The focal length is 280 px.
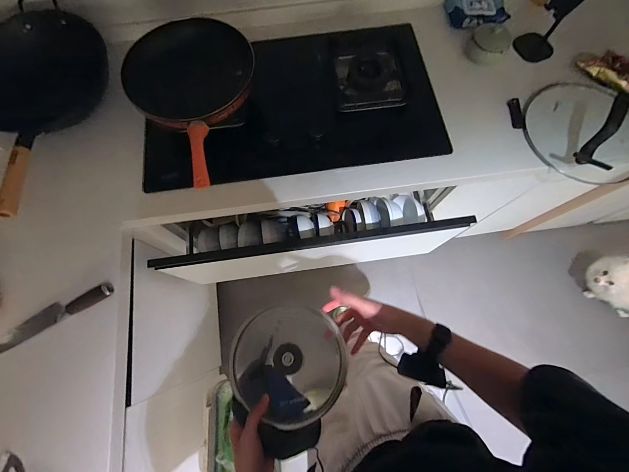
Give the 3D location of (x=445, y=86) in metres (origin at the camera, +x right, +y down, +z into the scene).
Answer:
(0.432, -0.493, 0.939)

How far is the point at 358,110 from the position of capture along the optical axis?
76.9cm

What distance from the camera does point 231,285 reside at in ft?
4.482

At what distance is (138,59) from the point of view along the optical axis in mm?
684

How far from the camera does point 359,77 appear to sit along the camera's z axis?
77.0 cm

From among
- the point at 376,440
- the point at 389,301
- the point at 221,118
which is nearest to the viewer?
the point at 376,440

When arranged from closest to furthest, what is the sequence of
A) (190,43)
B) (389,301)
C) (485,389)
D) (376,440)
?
(485,389), (376,440), (190,43), (389,301)

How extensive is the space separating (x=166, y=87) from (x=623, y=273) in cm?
199.9

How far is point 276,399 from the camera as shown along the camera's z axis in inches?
17.31

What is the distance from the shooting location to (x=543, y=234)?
1.478 m

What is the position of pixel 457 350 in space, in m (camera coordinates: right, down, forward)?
(0.215, 0.173, 0.430)

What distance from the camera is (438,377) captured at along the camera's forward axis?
0.446 m

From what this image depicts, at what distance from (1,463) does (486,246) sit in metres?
2.114

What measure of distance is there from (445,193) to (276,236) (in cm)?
53.5

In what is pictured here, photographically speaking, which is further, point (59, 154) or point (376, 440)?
point (59, 154)

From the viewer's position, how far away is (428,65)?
3.118 ft

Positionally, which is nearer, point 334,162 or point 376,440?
point 376,440

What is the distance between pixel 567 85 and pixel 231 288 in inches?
56.00

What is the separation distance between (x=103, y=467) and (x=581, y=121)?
136.6 centimetres

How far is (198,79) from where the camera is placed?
75.2 centimetres

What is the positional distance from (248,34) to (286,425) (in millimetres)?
1097

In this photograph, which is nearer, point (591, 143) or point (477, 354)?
point (477, 354)

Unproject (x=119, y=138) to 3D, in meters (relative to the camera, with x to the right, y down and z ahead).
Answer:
(-0.478, -0.237, 0.697)
